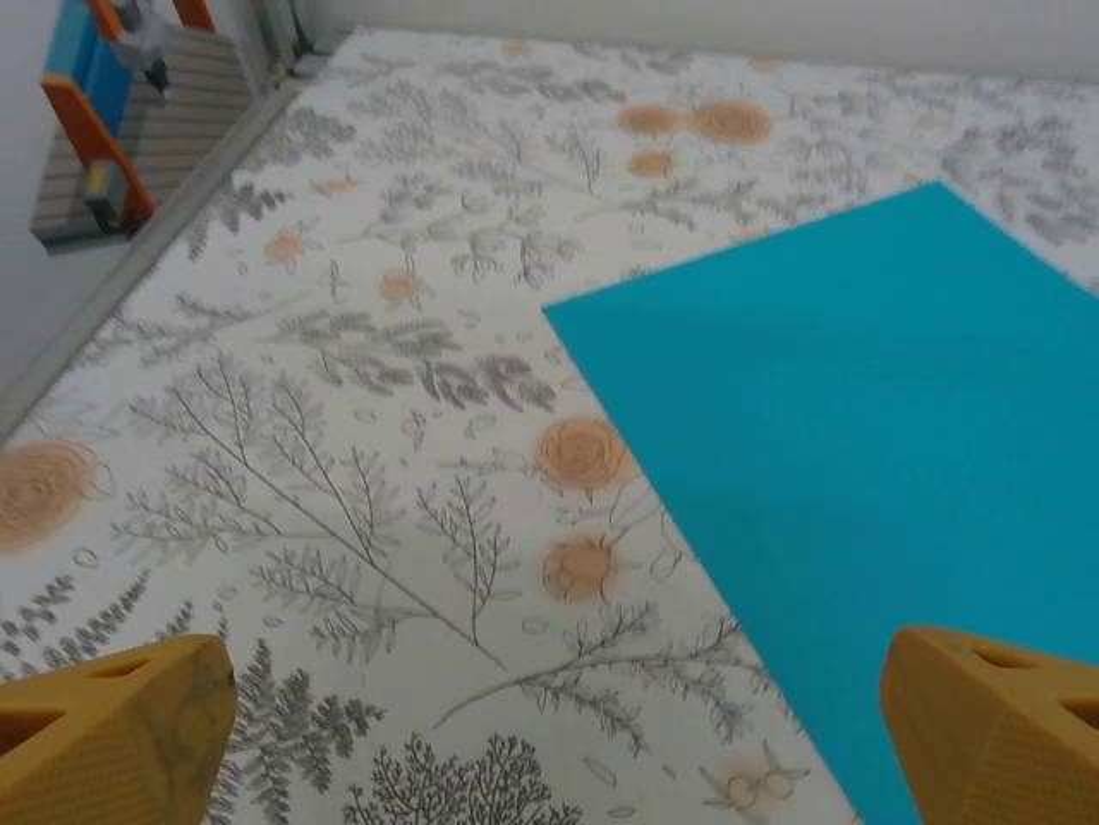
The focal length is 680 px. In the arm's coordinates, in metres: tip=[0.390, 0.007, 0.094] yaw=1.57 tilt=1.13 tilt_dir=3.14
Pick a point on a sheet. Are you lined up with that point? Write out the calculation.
Sheet: pixel (330, 451)
Going straight down, the gripper lands at: (557, 788)
Error right in the image ≈ -0.072 m
Error up in the image ≈ 0.098 m
Image right, in the arm's axes = (cos(yaw), sin(yaw)) = (cos(1.57), sin(1.57)) = (0.001, 1.000)
Image up, in the arm's axes = (-sin(yaw), cos(yaw)) = (-1.000, 0.001)
Move = error right × image right + error up × image up = -0.072 × (0.001, 1.000) + 0.098 × (-1.000, 0.001) = (-0.098, -0.072) m
Goal = tip + move = (0.390, 0.007) + (-0.098, -0.072) = (0.292, -0.065) m
Length of the move = √((-0.098)² + (-0.072)²) = 0.122 m
Lined up (within 0.02 m)? 0.122 ≥ 0.02, so no
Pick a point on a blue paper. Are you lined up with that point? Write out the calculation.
Blue paper: pixel (852, 396)
Going straight down, the gripper lands at: (557, 788)
Error right in the image ≈ 0.103 m
Error up in the image ≈ 0.117 m
Image right, in the arm's axes = (cos(yaw), sin(yaw)) = (cos(1.57), sin(1.57)) = (0.001, 1.000)
Image up, in the arm's axes = (-sin(yaw), cos(yaw)) = (-1.000, 0.001)
Move = error right × image right + error up × image up = 0.103 × (0.001, 1.000) + 0.117 × (-1.000, 0.001) = (-0.117, 0.103) m
Goal = tip + move = (0.390, 0.007) + (-0.117, 0.103) = (0.273, 0.110) m
Length of the move = √((-0.117)² + 0.103²) = 0.156 m
Lined up (within 0.02 m)? 0.156 ≥ 0.02, so no
